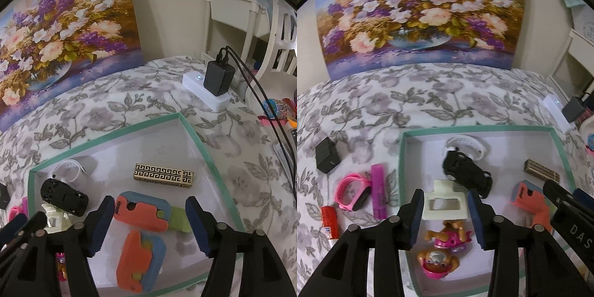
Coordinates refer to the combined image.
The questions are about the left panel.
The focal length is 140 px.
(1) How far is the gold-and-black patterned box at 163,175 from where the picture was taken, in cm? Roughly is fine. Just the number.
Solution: 18
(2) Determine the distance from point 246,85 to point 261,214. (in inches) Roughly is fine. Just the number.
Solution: 15
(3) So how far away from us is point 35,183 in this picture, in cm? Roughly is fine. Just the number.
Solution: 19
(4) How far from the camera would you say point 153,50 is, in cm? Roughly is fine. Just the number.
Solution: 42
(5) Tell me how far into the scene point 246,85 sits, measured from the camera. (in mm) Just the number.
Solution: 339
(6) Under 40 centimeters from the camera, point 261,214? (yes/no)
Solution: Yes.
